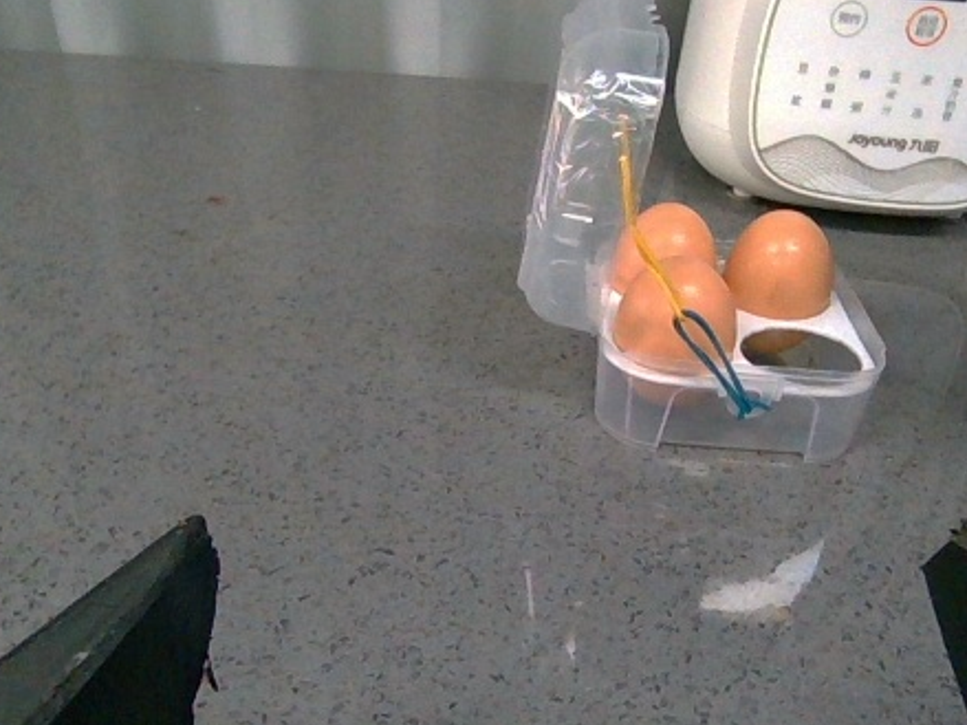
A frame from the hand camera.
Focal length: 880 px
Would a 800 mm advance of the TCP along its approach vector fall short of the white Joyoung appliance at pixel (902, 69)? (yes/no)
No.
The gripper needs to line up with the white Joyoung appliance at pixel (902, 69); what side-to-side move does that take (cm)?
right by 19.4
